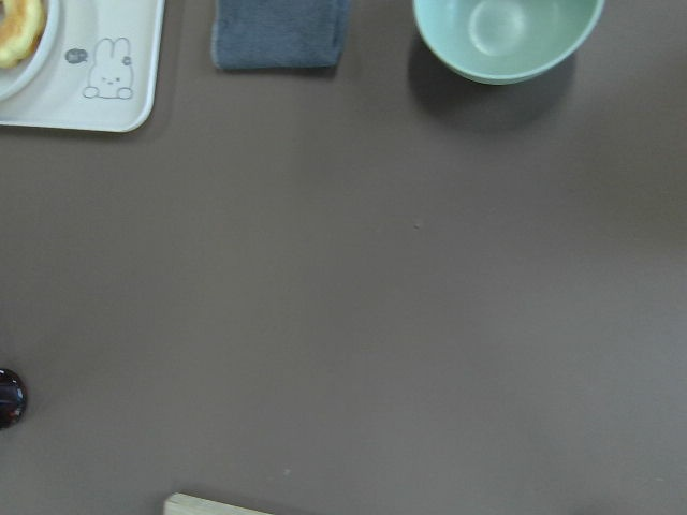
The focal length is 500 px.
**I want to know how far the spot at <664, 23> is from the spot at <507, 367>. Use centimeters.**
29.8

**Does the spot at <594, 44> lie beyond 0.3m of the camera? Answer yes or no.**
yes

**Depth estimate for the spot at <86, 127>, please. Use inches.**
20.0

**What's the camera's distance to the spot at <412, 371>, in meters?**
0.421

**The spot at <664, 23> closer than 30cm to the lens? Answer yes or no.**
no

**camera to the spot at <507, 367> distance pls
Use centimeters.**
40.3

